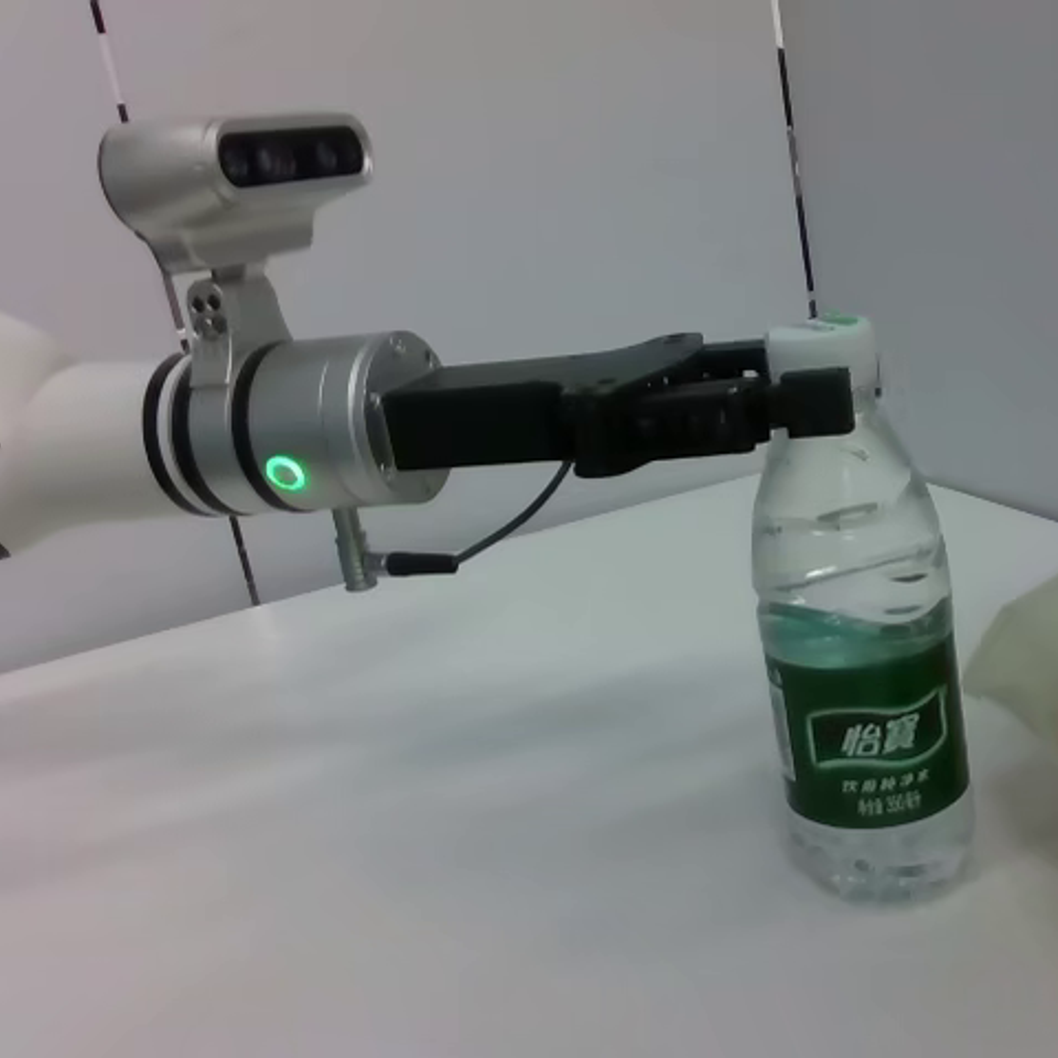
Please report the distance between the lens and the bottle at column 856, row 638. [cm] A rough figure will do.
Close to 39 centimeters.
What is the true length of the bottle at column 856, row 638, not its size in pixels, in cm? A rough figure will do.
18 centimeters, roughly.
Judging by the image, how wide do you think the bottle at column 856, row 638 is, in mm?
Maybe 57 millimeters.
